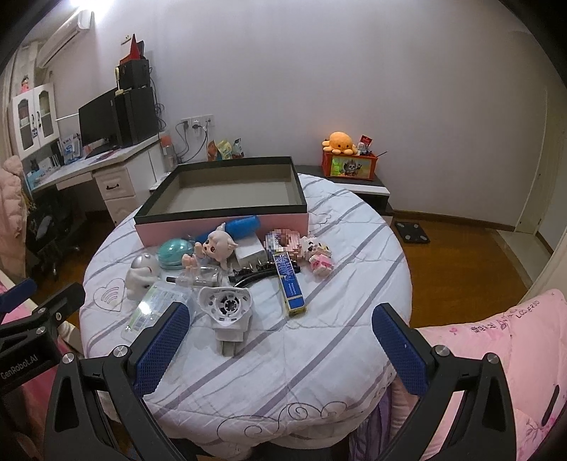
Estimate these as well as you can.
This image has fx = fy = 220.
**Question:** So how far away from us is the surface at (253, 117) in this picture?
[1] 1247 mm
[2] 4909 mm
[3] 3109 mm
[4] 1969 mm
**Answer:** 1

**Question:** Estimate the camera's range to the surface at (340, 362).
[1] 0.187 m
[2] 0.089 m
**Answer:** 1

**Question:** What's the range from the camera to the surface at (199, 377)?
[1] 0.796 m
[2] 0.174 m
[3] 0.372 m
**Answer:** 2

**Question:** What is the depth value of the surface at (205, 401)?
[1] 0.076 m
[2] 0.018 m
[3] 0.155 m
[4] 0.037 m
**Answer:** 3

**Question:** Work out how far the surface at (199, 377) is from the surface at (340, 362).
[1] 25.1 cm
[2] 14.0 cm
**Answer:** 2

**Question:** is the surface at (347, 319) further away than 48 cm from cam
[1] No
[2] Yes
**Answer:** 1

